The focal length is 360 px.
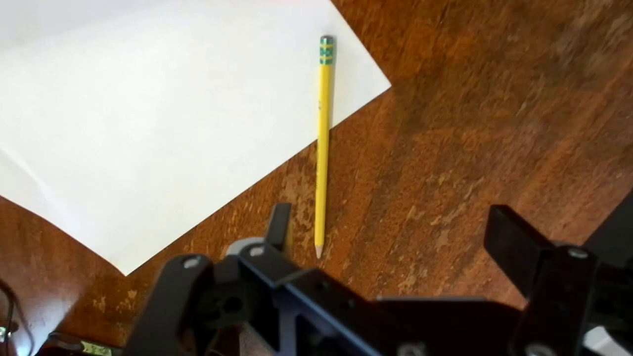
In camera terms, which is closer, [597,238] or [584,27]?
[584,27]

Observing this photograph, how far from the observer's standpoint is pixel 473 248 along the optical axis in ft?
0.936

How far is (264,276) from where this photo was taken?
0.103 m

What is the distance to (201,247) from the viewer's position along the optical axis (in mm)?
301

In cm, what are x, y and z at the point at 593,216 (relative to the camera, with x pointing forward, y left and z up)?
(26.3, -19.8, -2.7)

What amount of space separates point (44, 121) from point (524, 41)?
306mm

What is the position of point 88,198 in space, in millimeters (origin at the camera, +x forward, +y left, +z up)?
(278, 177, -15)

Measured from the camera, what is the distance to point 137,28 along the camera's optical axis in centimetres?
21.1

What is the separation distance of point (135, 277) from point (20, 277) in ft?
0.352

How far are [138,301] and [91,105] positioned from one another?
19.4 centimetres

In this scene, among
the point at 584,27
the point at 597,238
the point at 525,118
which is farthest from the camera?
the point at 597,238

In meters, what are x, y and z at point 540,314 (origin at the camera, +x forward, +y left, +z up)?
(0.081, -0.049, -0.030)

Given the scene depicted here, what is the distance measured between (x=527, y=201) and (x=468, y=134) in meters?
0.074

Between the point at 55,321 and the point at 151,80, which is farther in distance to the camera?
the point at 55,321

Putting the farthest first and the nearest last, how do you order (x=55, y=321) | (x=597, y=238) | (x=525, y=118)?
(x=55, y=321)
(x=597, y=238)
(x=525, y=118)

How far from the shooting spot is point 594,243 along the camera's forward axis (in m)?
0.274

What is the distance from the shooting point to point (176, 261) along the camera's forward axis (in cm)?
10.7

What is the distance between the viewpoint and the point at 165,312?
3.46 inches

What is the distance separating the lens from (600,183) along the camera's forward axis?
24.8cm

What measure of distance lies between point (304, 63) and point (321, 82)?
0.049 ft

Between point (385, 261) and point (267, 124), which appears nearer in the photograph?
point (267, 124)

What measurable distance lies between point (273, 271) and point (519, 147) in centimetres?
20.1

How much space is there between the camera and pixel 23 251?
12.26 inches
